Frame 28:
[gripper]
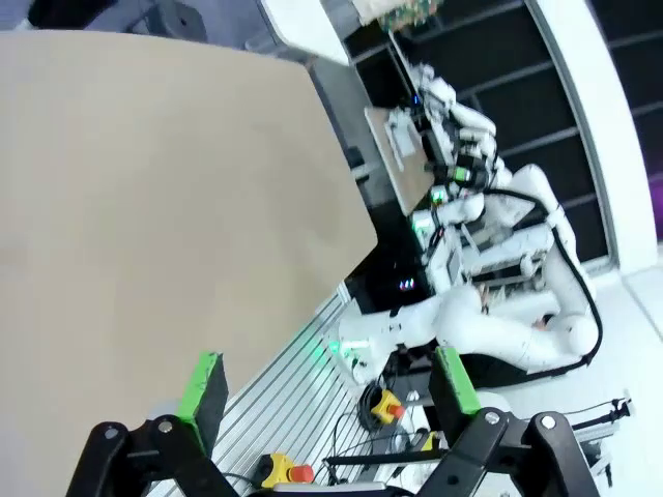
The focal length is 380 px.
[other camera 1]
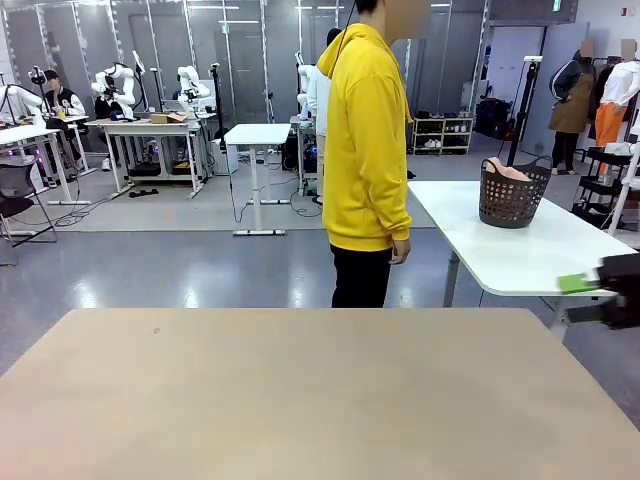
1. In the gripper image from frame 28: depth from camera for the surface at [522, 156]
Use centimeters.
393.9cm
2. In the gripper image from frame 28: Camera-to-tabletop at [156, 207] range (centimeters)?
47.6cm
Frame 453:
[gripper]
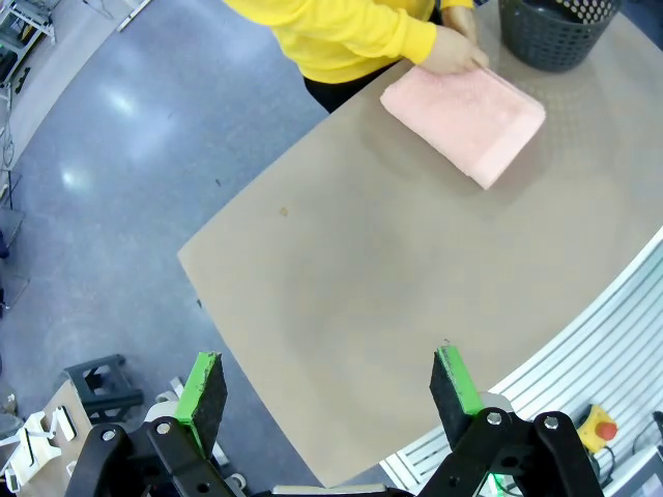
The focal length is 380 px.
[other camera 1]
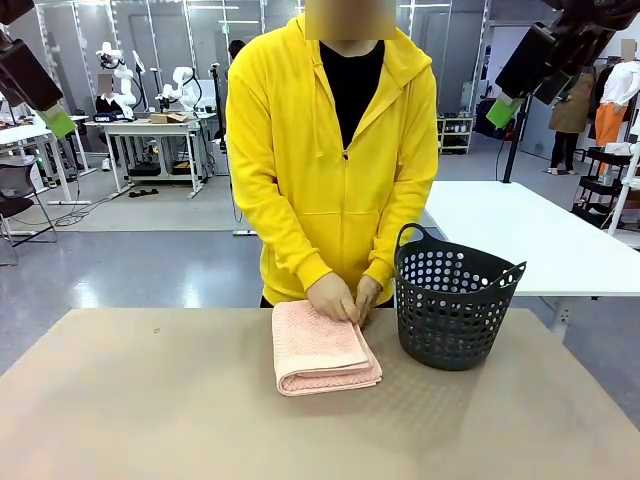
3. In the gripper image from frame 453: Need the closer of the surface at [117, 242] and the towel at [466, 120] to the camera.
The towel at [466, 120]
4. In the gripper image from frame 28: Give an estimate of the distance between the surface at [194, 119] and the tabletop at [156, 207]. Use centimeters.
19.5cm
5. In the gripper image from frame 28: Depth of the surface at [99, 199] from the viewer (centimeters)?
39.9cm
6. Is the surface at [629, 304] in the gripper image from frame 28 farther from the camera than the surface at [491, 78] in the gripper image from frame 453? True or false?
True
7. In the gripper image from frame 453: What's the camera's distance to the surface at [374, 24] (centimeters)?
50.1cm
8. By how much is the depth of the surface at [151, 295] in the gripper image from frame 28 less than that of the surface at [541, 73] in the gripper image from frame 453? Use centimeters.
17.9cm
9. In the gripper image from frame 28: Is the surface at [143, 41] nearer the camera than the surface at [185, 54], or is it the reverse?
The surface at [143, 41]
